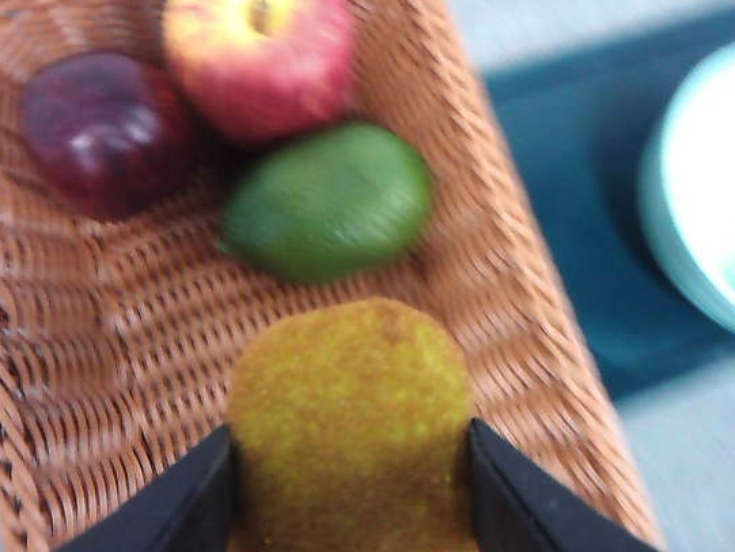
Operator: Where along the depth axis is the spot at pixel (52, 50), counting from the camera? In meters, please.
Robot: 0.247
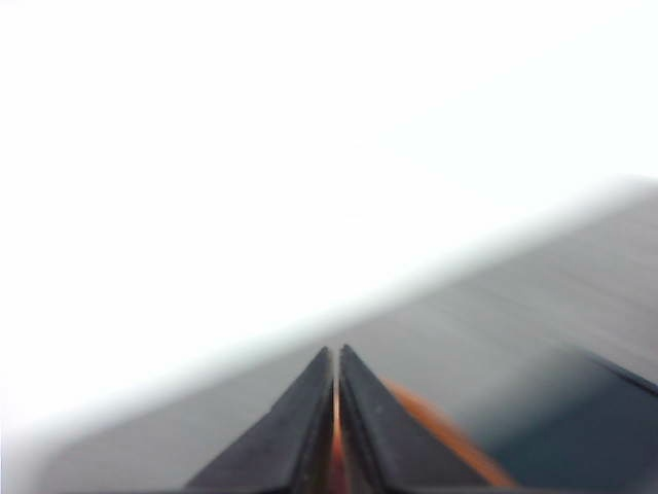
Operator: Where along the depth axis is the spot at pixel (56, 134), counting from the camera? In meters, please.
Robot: 0.596
